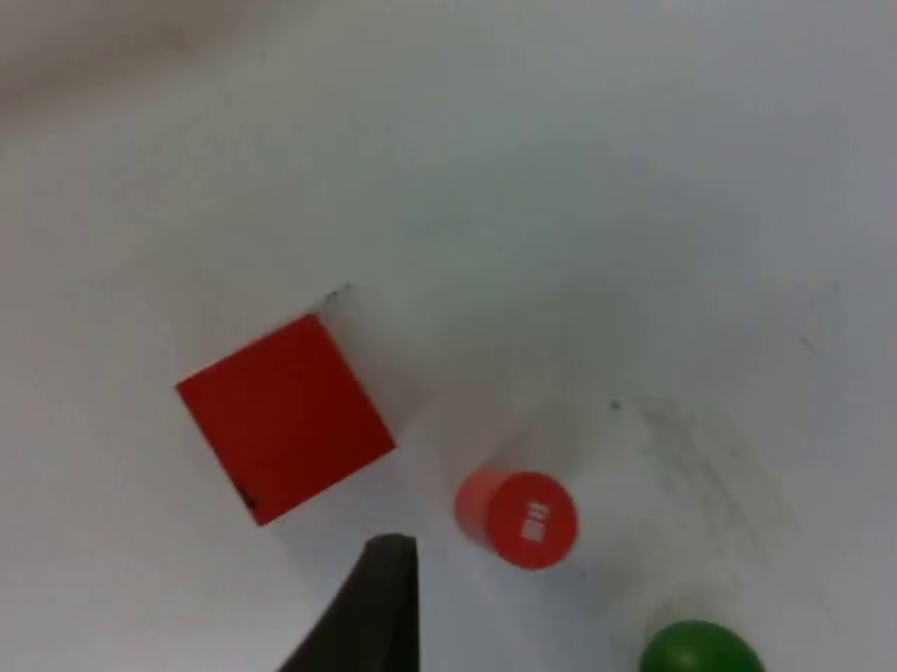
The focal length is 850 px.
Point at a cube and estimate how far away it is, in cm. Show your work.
Position in the image: (283, 417)
Edges: (245, 347), (329, 488)
Apparent size = √((329 - 245)² + (488 - 347)²) = 164 px
Physical size ≈ 5.0 cm
Distance from the camera = focal length × physical size / apparent size = 850 × 5.0 / 164 = 25.9 cm
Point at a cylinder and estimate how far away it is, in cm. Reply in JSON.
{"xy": [516, 518], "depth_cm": 25.5}
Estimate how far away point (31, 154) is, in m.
0.305
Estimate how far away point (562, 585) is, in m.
0.314
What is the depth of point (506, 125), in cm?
33.9
